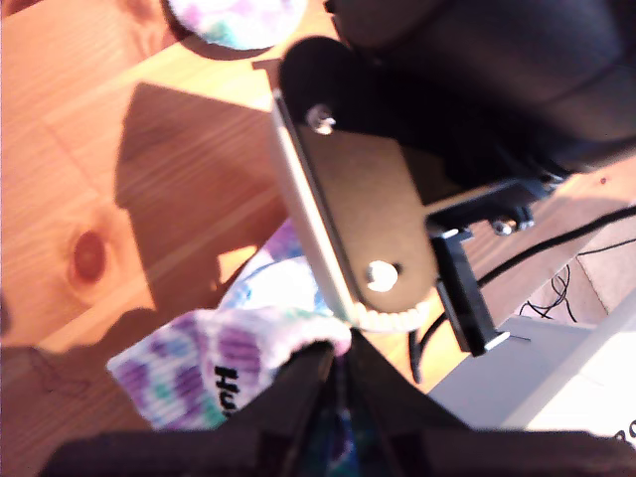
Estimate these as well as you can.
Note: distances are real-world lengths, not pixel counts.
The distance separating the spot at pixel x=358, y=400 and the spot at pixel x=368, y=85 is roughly 8 cm.
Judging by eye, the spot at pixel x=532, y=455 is 5 cm from the camera.
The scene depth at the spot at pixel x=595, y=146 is 13 cm.
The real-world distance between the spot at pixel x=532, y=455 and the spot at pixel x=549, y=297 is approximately 159 cm.
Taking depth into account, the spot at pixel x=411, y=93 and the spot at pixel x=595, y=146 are 5 cm apart.
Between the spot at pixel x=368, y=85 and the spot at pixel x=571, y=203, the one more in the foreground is the spot at pixel x=368, y=85.
